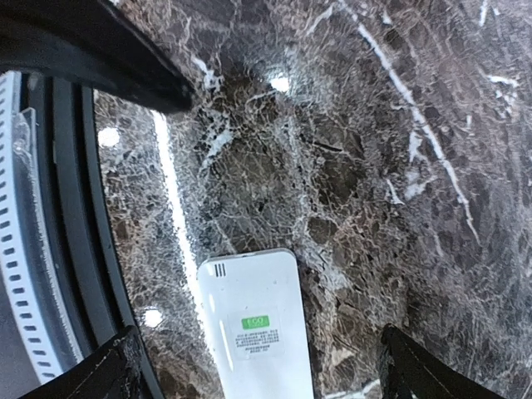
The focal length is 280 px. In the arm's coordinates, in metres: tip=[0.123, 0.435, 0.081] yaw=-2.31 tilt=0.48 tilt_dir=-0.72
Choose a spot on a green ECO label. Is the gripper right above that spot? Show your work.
Green ECO label: pixel (259, 322)
Spot straight below the gripper: (260, 301)
Offset right in the image ≈ 0.000 m
Offset up in the image ≈ -0.012 m
Image right, in the arm's axes = (cos(yaw), sin(yaw)) = (cos(-2.31), sin(-2.31)) = (-0.674, -0.739)
Image up, in the arm's axes = (-sin(yaw), cos(yaw)) = (0.739, -0.674)
Move = offset right × image right + offset up × image up = 0.000 × (-0.674, -0.739) + (-0.012) × (0.739, -0.674) = (-0.009, 0.008) m
New position = tip + move = (0.123, 0.435) + (-0.009, 0.008) = (0.114, 0.443) m
Distance to move = √((-0.009)² + 0.008²) = 0.012 m
Lined up (within 0.02 m)? 0.012 < 0.02, so yes
